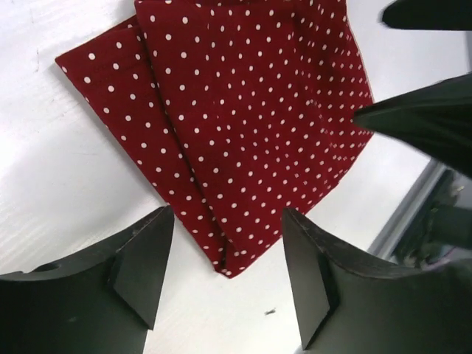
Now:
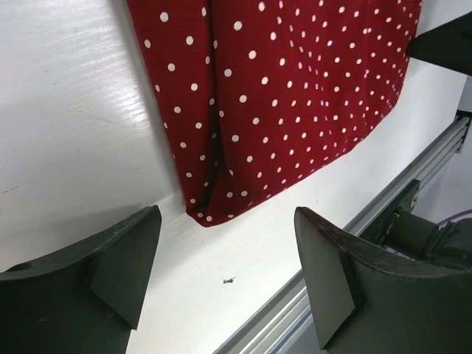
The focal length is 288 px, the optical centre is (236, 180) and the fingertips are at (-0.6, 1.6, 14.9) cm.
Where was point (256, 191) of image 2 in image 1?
[255, 245]
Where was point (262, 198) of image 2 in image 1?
[263, 249]
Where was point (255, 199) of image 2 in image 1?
[256, 252]
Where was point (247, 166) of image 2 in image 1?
[239, 233]
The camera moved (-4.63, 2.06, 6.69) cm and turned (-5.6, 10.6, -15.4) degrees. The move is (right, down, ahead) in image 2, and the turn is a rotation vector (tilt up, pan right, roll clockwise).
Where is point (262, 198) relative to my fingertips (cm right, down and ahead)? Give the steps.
Match in image 1: (263, 249)
Lens distortion: small
Corrected for the turn = (263, 249) rotated by (5.6, -10.6, 15.4) degrees = (195, 218)
Disparity in x = 195 − 262 = -67 px
Pixels from centre = 195 − 236 = -41 px
Depth = (focal length × move right − pixels from centre × move ahead) ÷ disparity = (288 × (-4.63) − (-41) × 6.69) ÷ (-67) = (-1333.44 − (-274.29)) ÷ (-67) = -1059.15 ÷ (-67) = 15.8 cm
Right of the camera = (x − centre x) × depth ÷ focal length = (262 − 236) × 15.8 ÷ 288 = 1.4 cm
Down from the camera = (y − centre y) × depth ÷ focal length = (198 − 180) × 15.8 ÷ 288 = 1.0 cm
Offset = (right, down, depth) − fingertips = (1.4, 1.0, 15.8) − (-0.6, 1.6, 14.9) = (2.0, -0.6, 0.9) cm
Is that point where the fingertips would close? maybe
